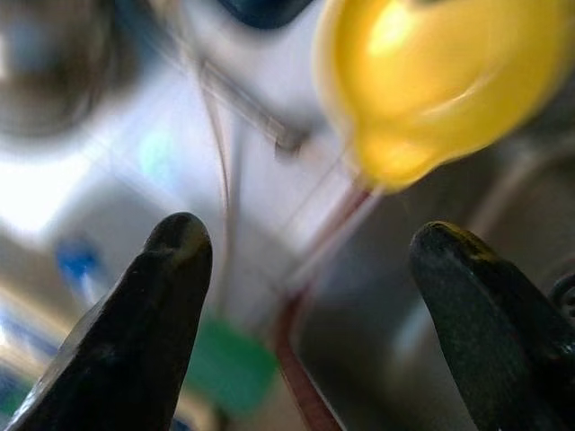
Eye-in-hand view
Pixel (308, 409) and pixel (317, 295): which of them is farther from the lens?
pixel (317, 295)
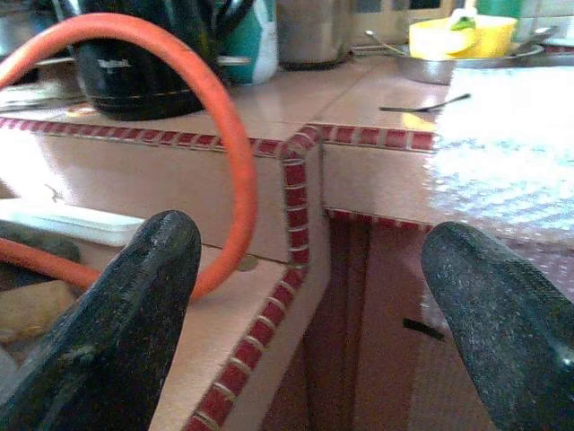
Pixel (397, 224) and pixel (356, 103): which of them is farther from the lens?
pixel (356, 103)
